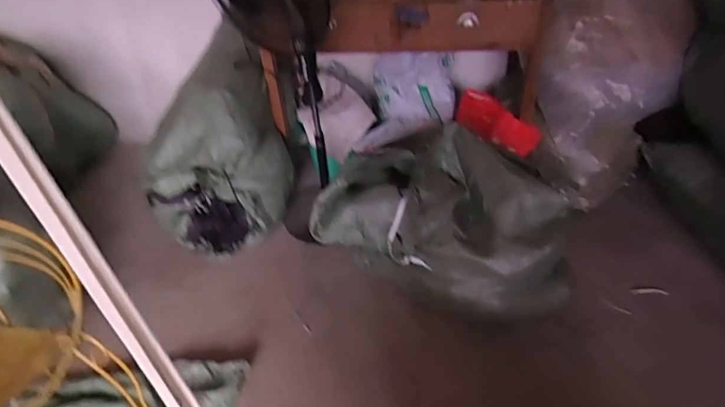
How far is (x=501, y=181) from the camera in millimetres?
1195

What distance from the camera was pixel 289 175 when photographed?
184.0 centimetres

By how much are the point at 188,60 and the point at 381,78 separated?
1.00 meters

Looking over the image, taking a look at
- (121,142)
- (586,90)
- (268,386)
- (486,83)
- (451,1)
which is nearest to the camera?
(268,386)

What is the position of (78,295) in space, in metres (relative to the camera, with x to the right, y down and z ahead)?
(-0.667, 0.216, 1.041)

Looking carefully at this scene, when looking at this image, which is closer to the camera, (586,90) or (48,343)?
(48,343)

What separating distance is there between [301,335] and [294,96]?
1015 millimetres

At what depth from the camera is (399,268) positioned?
130.7cm

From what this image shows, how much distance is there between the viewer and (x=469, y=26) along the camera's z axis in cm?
149.8

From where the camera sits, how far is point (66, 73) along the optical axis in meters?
2.31

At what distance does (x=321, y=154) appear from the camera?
1710 millimetres

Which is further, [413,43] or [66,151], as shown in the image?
[66,151]

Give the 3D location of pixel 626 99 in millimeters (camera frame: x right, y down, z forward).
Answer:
(1029, -406, 1694)

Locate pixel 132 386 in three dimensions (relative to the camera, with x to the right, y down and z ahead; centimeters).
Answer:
(-54.1, 43.2, 104.5)

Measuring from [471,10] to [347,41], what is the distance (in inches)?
18.10

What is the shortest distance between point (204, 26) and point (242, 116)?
33.19 inches

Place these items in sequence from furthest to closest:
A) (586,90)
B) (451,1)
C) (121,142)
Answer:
(121,142)
(586,90)
(451,1)

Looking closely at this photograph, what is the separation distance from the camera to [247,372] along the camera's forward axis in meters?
1.25

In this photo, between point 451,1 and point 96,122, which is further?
point 96,122

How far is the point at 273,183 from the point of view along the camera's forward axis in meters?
1.78

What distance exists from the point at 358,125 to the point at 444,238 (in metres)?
0.87

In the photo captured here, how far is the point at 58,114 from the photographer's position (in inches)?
85.45

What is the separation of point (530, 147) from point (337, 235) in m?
0.86
